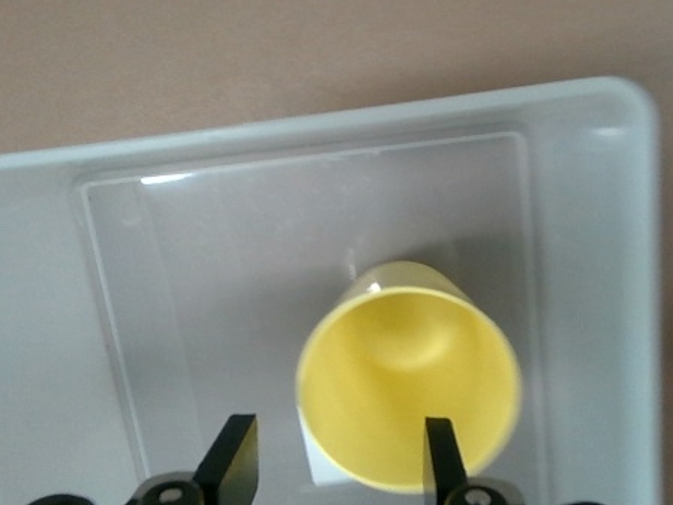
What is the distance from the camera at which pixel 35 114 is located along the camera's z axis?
282mm

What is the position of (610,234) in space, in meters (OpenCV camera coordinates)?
(0.092, -0.006, 0.189)

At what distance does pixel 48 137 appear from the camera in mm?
284

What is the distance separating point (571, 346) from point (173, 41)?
0.749 feet

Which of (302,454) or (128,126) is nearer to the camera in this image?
(128,126)

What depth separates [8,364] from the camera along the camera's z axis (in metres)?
0.309

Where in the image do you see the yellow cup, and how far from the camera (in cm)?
[411, 391], 27.1 cm

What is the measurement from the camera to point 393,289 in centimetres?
20.2

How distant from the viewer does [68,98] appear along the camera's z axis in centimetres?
27.9

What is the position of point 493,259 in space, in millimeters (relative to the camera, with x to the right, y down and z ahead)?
(76, 4, 275)

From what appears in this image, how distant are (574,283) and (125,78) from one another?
8.76 inches

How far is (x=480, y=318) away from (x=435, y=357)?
8.7 cm

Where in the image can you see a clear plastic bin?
(597, 333)

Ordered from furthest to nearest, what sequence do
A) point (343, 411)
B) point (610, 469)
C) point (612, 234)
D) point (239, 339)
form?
point (239, 339) > point (343, 411) > point (610, 469) > point (612, 234)

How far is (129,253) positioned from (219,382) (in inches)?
3.10

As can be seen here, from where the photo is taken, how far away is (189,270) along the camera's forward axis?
291 mm

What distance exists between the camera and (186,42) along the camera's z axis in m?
0.268

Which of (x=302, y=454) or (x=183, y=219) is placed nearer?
(x=183, y=219)

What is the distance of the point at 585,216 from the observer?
214 mm
